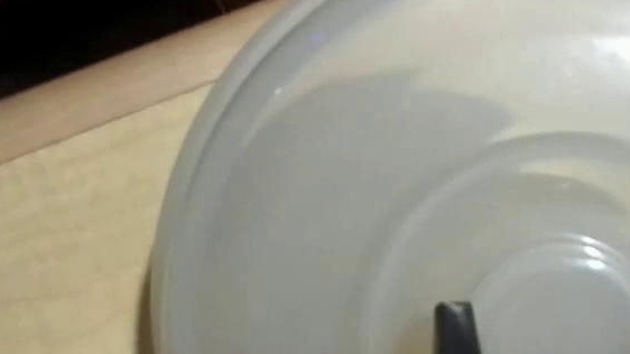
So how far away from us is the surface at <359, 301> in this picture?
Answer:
The z-distance from the camera to the surface at <359, 301> is 18.9 cm.
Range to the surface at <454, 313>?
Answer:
Measured from the camera, the surface at <454, 313> is 15.4 cm away.
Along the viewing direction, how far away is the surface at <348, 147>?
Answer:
Seen from the camera, the surface at <348, 147> lies at a depth of 18.6 cm.
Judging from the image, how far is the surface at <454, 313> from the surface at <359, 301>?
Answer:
Measured in 3D, the distance from the surface at <454, 313> to the surface at <359, 301> is 3.9 cm.
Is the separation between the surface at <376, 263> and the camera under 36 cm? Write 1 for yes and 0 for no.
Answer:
1
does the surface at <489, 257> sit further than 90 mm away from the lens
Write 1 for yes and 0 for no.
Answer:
1
